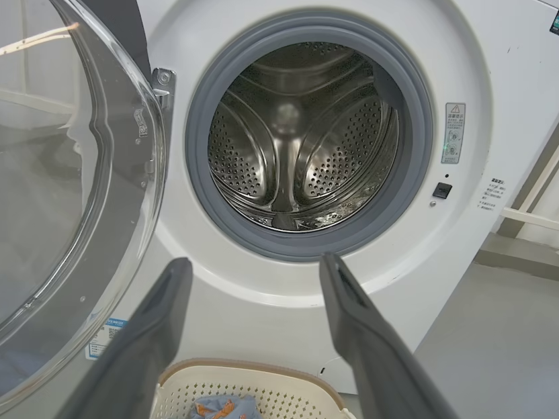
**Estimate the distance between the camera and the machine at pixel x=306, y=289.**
55.1 centimeters

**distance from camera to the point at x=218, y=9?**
35.5 centimeters

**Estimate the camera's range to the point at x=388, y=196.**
49.3 centimeters

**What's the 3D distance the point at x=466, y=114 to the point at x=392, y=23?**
15.4 centimeters

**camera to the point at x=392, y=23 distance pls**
37.5 centimeters

